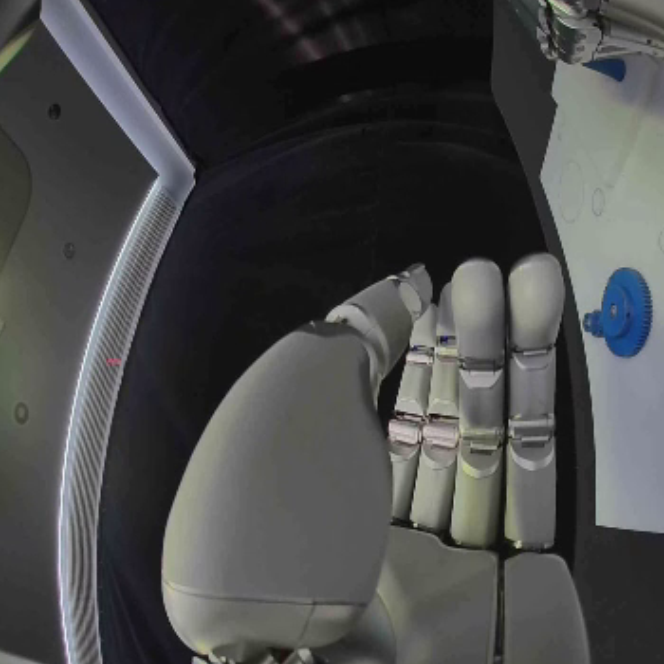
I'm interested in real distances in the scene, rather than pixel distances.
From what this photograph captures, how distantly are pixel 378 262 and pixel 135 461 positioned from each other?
1051 mm

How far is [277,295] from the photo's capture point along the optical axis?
731mm

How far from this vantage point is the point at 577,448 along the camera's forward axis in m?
0.202

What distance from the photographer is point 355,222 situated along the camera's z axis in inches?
27.76

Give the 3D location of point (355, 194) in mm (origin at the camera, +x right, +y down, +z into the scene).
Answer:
(66, -339, 754)

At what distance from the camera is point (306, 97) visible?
1.167 meters

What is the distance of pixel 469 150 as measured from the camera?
2.129 ft

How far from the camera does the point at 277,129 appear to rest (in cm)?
125.8

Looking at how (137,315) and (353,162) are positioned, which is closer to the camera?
(353,162)

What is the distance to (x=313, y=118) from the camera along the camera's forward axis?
1127mm

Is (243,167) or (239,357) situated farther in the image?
(243,167)

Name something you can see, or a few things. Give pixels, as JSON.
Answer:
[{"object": "gear", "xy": [623, 304]}]

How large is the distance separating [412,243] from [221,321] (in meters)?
0.617

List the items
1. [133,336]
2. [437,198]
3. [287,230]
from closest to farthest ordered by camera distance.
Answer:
[437,198], [287,230], [133,336]

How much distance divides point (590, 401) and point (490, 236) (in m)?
0.434

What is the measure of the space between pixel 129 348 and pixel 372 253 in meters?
1.290

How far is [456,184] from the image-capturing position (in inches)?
24.17

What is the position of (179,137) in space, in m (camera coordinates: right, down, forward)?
(-1.112, -1.144, 1.527)
